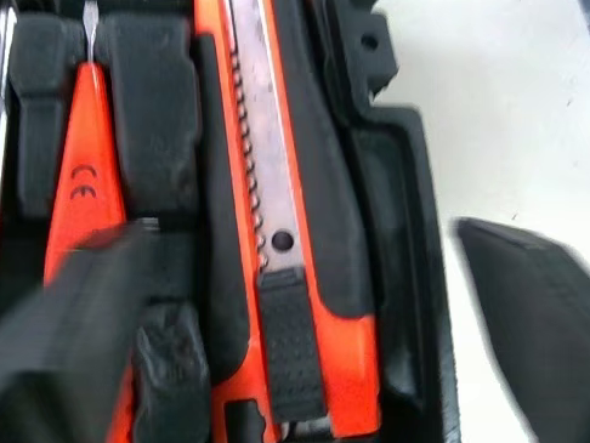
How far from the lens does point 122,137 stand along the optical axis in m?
0.107

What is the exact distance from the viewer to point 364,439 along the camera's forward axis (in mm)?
105

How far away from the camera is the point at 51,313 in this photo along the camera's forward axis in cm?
6.5

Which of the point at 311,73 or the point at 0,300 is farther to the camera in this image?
the point at 311,73

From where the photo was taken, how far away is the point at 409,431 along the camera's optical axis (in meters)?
0.105

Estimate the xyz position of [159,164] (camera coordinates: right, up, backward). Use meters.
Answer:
(-0.031, 0.013, -0.107)

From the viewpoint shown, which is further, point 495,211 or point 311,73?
point 495,211

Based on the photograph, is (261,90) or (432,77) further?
(432,77)

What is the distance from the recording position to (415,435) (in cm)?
10.5

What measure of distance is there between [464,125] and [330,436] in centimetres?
10.5

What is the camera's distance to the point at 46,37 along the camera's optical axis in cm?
10.7

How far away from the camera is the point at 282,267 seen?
10.9 cm

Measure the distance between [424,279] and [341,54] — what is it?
59mm

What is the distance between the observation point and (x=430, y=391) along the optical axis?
0.105 metres

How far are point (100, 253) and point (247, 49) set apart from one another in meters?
0.067

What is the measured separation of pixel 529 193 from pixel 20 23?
0.496 feet

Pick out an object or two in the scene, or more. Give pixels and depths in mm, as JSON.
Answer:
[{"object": "orange-black utility knife", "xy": [284, 209], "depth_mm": 111}]

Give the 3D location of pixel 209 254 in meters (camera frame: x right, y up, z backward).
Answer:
(-0.020, -0.008, -0.111)
